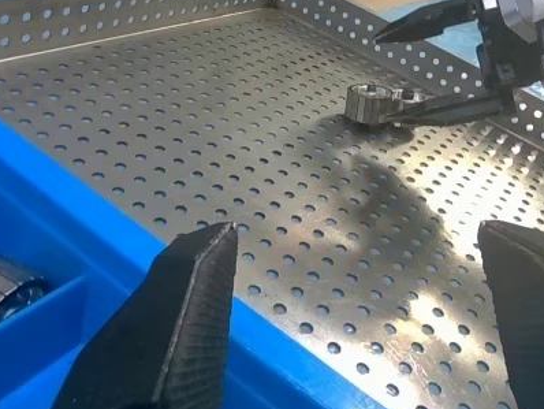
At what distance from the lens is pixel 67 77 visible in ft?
1.114

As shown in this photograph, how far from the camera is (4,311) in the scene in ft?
0.562

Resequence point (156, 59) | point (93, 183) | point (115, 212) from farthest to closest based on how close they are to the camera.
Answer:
point (156, 59), point (93, 183), point (115, 212)

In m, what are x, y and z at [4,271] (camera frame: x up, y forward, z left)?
(-0.021, 0.176, 0.086)

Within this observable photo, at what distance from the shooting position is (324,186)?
32.2 centimetres

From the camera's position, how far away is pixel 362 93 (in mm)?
389

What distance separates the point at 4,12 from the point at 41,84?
0.164 ft

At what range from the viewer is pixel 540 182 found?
0.410 metres

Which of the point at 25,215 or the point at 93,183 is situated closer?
the point at 25,215

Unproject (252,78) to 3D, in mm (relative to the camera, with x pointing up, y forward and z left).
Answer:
(97, 412, 15)

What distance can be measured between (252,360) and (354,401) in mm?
30

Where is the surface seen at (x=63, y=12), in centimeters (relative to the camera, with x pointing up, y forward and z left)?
(12.8, 36.0, 13.9)

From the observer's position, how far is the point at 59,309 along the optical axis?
17.4 centimetres

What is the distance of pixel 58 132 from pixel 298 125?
156 mm

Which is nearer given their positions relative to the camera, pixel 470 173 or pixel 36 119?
pixel 36 119

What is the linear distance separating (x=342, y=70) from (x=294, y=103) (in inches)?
4.01

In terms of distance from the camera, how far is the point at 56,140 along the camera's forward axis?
0.288m

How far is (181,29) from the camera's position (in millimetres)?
448

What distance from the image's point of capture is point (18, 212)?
18.7cm

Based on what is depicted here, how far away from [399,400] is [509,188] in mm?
227

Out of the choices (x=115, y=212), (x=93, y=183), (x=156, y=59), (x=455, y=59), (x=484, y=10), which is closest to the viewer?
(x=115, y=212)

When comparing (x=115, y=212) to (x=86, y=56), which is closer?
(x=115, y=212)

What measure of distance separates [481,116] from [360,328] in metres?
0.195
